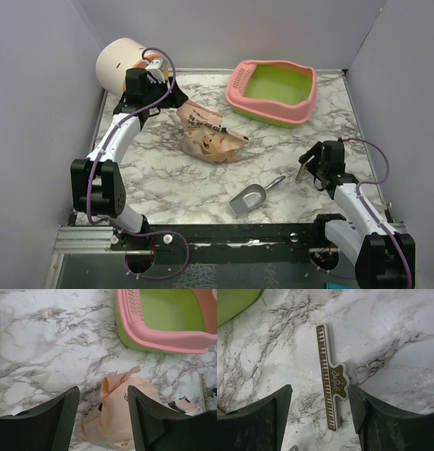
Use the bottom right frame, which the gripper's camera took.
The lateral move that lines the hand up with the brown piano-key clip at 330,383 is 1.3 centimetres to the right.
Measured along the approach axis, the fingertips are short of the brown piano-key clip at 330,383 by 1.7 centimetres.
